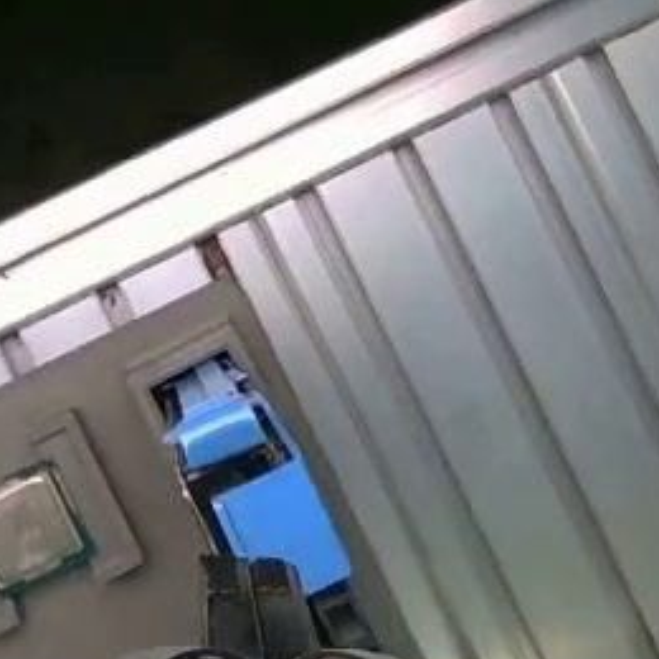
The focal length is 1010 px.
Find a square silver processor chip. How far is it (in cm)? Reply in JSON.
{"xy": [26, 536], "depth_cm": 34.3}
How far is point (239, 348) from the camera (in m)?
0.350
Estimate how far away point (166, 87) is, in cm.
119.9
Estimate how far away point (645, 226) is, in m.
0.371
